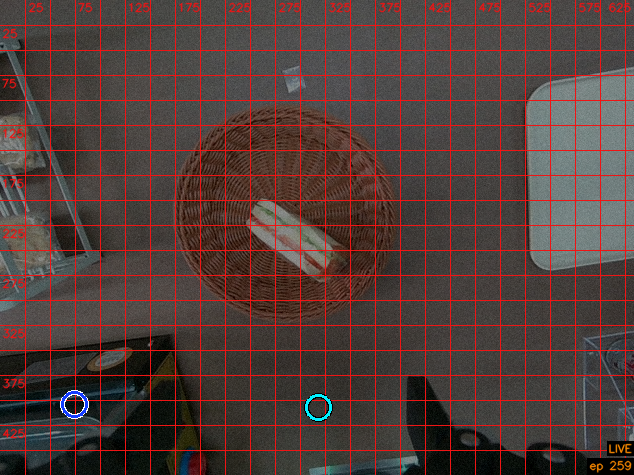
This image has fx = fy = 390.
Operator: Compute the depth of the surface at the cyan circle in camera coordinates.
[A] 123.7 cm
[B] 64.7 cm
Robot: B
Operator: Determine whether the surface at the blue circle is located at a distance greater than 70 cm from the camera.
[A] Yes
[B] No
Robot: B
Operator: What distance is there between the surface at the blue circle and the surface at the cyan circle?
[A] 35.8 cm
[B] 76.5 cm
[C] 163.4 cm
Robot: A
